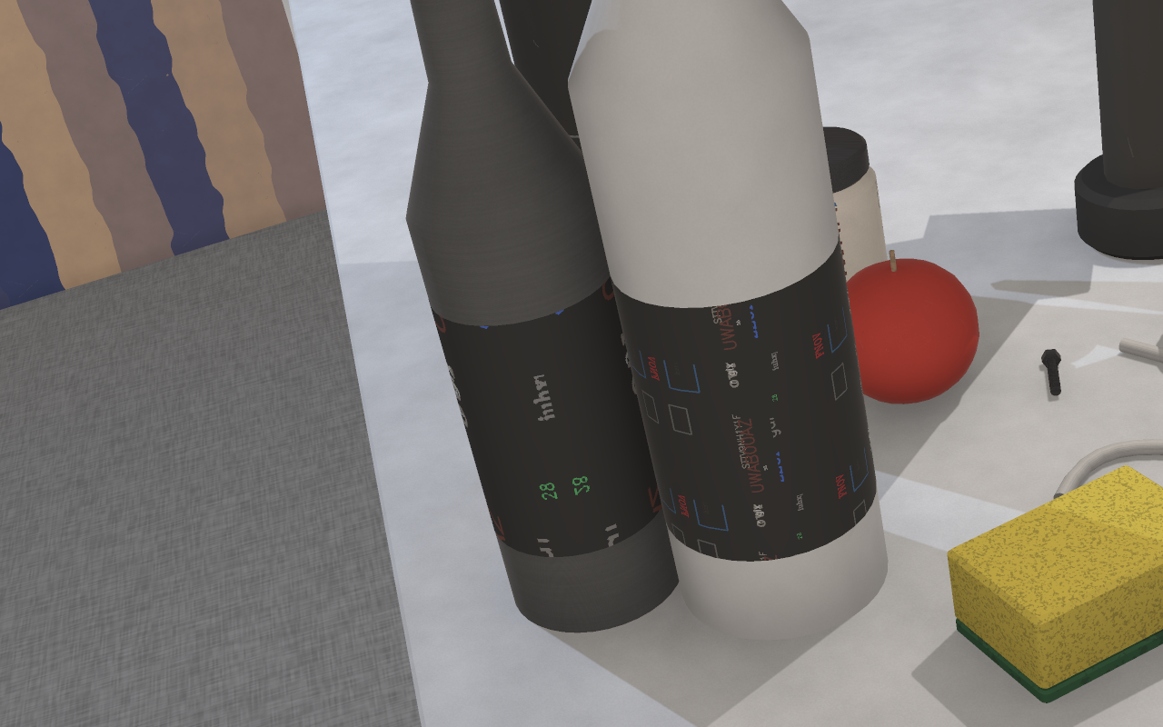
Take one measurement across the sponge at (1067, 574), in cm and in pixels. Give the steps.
True size ≈ 6.7 cm
Edges: (1035, 508), (1113, 669)
Size in the image = √((1113 - 1035)² + (669 - 508)²) = 179 px
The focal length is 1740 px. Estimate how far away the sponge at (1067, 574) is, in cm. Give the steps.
Distance from the camera = focal length · true size / size in the image = 1740 · 6.7 / 179 = 65.1 cm
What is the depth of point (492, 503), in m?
0.722
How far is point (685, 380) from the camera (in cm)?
64.8
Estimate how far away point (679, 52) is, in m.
0.588
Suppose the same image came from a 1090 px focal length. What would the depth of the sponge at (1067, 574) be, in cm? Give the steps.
Distance from the camera = focal length · true size / size in the image = 1090 · 6.7 / 179 = 40.8 cm
